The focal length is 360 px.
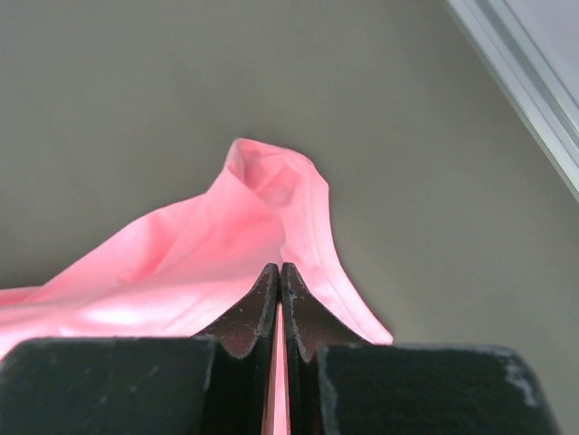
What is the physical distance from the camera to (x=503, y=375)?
0.104 feet

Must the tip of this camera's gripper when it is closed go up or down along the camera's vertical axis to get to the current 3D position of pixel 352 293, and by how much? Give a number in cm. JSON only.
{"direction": "down", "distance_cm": 4.1}

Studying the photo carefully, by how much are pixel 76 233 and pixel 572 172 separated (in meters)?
0.441

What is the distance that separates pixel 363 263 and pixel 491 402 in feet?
0.894

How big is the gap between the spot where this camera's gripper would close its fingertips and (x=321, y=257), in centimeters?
15.6

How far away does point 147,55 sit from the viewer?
32.6 cm

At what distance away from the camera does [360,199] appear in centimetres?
29.5

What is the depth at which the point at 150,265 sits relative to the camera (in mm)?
327

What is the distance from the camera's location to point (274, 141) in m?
0.306

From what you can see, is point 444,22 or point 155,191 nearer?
point 444,22

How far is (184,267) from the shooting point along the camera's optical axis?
31.6cm

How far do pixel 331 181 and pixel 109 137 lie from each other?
0.218 m

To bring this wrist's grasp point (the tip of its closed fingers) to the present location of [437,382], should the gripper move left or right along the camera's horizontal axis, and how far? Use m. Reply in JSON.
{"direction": "right", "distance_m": 0.017}

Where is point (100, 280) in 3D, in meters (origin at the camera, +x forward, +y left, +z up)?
(0.342, 0.183, -0.058)

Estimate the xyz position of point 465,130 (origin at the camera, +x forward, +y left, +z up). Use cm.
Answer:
(27.7, -13.8, 7.1)

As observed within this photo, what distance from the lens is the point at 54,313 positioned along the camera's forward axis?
1.084 ft

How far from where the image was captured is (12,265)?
0.370 metres

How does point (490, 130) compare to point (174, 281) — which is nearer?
point (490, 130)

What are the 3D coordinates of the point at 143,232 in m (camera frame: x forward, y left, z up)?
(0.320, 0.132, -0.011)

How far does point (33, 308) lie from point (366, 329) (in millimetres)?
314

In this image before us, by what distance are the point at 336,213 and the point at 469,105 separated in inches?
5.29

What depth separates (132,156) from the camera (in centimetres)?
33.4

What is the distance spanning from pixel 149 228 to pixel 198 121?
0.106 m

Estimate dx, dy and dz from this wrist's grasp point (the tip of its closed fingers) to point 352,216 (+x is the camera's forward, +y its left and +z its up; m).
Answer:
(0.148, -0.056, 0.024)

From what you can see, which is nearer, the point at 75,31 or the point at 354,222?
the point at 354,222
